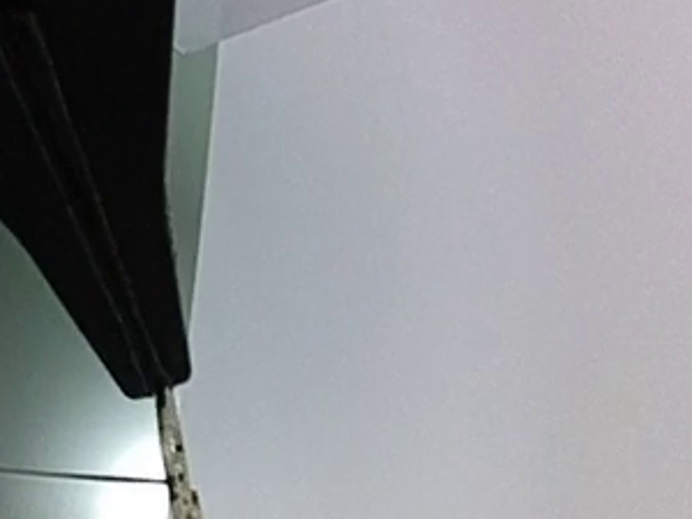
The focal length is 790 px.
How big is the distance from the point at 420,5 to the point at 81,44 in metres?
0.702

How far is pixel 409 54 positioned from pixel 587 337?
12.83 inches

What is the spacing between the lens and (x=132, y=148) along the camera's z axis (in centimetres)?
9.3

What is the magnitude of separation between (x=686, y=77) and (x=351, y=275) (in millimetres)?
323

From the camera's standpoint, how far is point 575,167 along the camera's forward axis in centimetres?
59.9

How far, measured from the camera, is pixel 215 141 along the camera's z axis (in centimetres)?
82.5

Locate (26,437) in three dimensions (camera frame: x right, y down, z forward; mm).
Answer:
(-372, 215, 862)

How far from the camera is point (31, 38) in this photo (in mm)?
85

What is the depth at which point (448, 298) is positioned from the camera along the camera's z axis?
61.9 centimetres

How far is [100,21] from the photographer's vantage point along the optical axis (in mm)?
82

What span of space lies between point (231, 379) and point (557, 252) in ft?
1.010

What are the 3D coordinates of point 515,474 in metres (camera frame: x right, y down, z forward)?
(0.123, 0.150, 0.539)

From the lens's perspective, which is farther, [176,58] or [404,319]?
[176,58]

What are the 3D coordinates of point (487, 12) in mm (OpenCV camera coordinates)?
(136, -223, 695)

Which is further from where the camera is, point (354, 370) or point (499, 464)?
point (354, 370)

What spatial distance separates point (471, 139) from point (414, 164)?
5.6 centimetres

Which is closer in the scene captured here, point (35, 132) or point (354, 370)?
point (35, 132)

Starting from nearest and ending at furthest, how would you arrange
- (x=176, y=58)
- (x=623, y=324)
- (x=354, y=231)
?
(x=623, y=324) → (x=354, y=231) → (x=176, y=58)

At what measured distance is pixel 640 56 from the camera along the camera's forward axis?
600 millimetres

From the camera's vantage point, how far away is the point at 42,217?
3.69 inches

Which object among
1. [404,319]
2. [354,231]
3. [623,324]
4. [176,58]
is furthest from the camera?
[176,58]

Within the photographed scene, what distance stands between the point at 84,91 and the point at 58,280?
2.8 cm

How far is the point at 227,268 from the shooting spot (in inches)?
29.66
